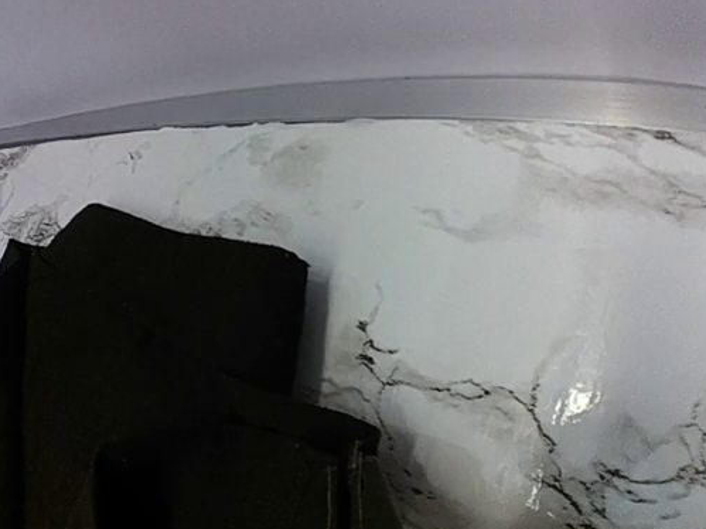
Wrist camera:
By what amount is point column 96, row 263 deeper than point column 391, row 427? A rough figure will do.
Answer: Roughly 6 centimeters.
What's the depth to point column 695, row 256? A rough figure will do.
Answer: Roughly 10 centimeters.
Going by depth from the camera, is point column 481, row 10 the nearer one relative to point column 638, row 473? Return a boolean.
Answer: False
